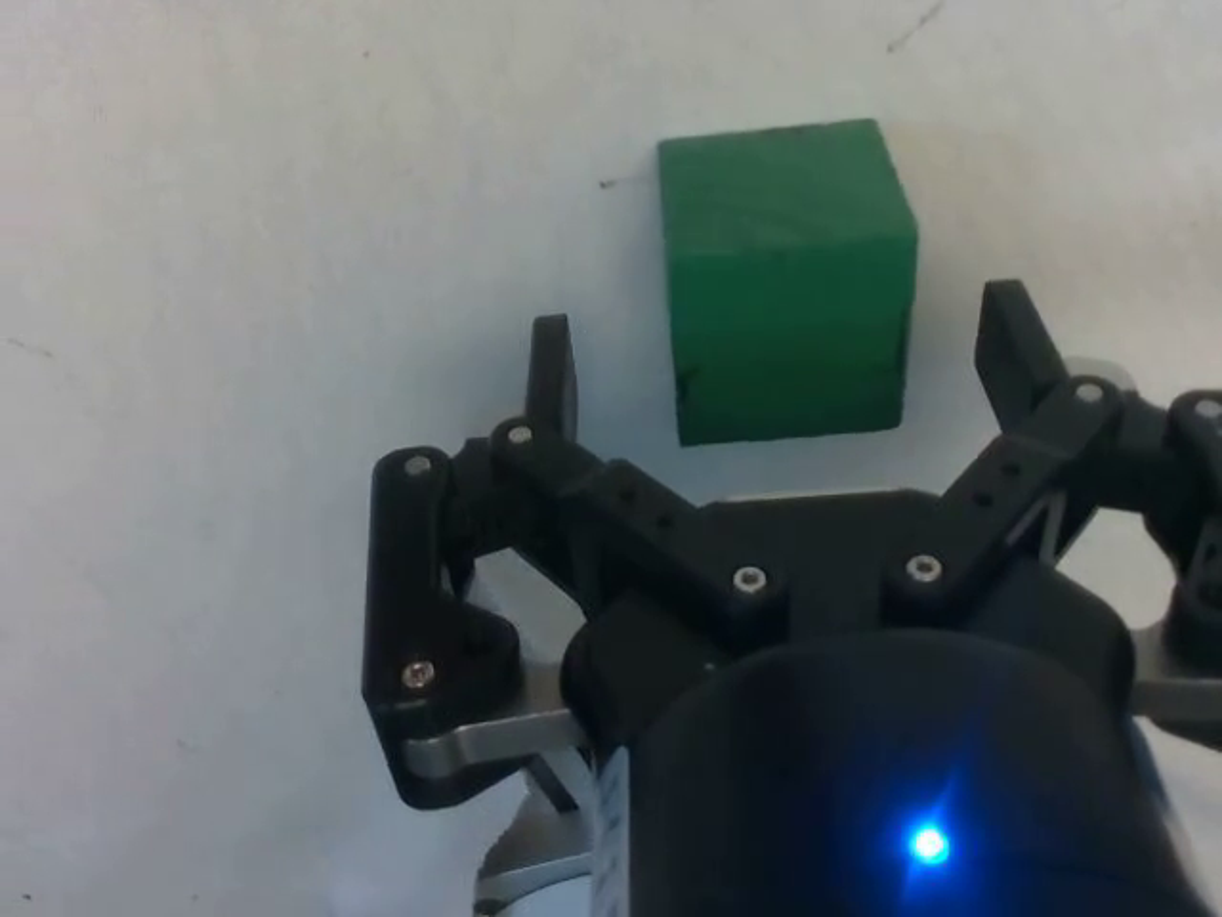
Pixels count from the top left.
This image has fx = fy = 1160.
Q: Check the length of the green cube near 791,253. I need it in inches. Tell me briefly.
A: The estimate for the length of the green cube near 791,253 is 2.6 inches.
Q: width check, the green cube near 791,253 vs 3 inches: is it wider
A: No.
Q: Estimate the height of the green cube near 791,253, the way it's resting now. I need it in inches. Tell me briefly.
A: The green cube near 791,253 rises 2.0 inches from the table.
